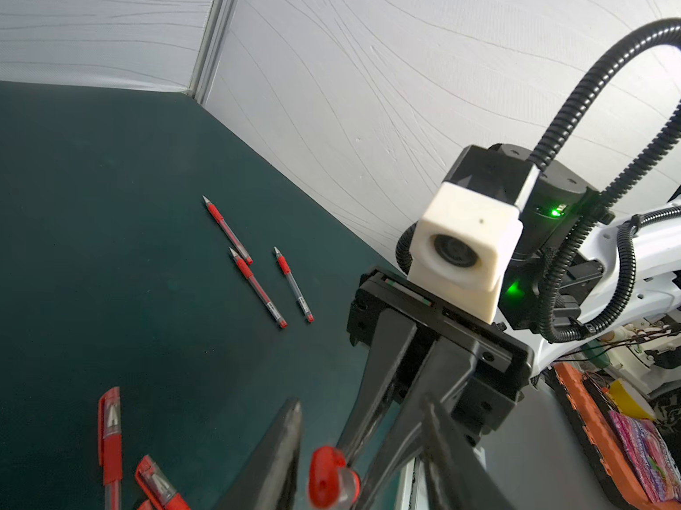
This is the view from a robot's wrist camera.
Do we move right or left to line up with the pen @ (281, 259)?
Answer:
Left.
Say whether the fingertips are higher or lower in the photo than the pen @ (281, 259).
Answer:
Lower.
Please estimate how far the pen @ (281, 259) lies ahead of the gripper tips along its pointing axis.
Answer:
341 mm.
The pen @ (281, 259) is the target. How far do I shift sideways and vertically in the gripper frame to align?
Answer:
124 mm to the left, 138 mm down.
